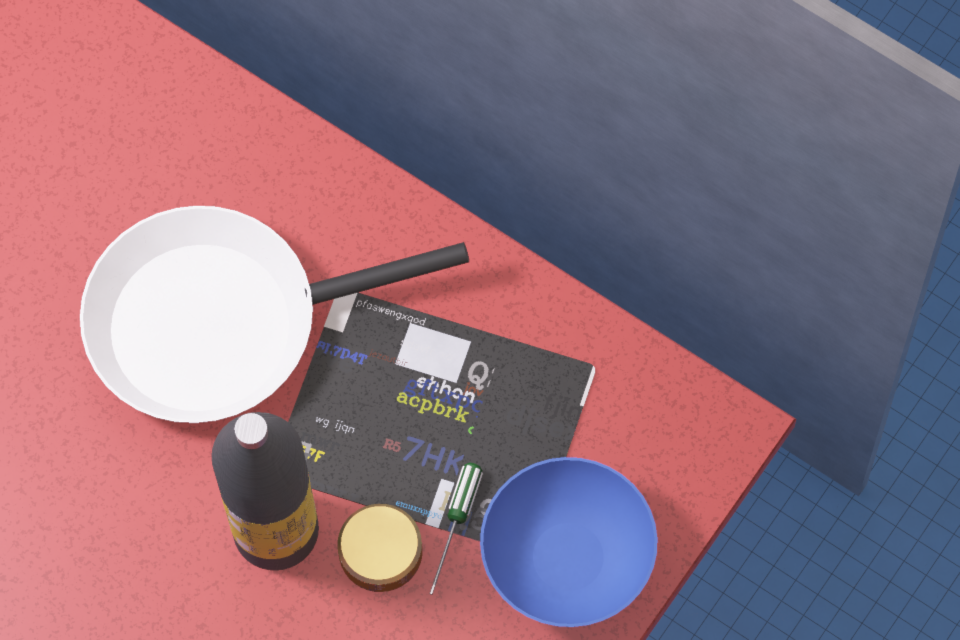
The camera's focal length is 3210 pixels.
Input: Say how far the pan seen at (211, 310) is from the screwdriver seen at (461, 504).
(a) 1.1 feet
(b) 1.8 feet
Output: (a) 1.1 feet
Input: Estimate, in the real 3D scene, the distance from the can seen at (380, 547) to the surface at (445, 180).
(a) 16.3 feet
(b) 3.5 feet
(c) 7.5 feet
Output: (b) 3.5 feet
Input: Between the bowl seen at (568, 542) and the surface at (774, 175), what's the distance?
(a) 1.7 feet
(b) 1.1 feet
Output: (a) 1.7 feet
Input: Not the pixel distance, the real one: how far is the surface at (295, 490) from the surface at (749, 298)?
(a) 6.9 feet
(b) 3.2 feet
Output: (b) 3.2 feet
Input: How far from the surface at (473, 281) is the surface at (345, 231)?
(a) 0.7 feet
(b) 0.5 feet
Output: (b) 0.5 feet
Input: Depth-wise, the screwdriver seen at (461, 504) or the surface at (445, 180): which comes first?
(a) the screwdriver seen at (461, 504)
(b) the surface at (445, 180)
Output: (a) the screwdriver seen at (461, 504)
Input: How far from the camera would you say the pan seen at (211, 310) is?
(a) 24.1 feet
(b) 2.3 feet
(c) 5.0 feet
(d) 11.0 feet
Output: (d) 11.0 feet
